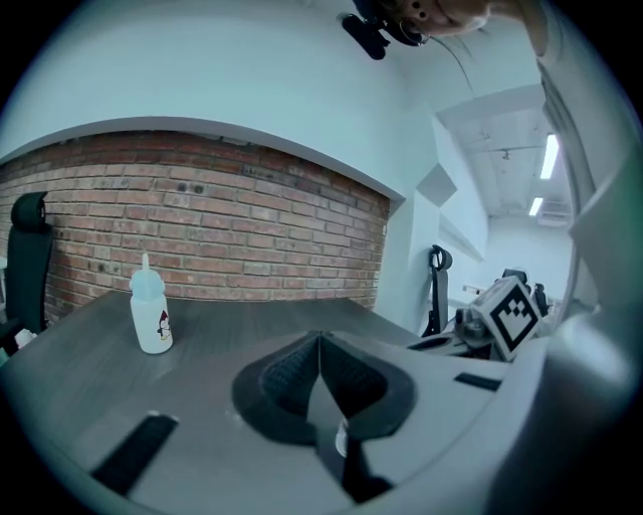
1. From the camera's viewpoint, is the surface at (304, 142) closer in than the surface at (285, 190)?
Yes
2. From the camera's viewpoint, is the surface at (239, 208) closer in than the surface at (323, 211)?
Yes
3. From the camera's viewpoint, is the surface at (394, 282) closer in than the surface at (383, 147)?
No
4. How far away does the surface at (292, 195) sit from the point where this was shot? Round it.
66 centimeters
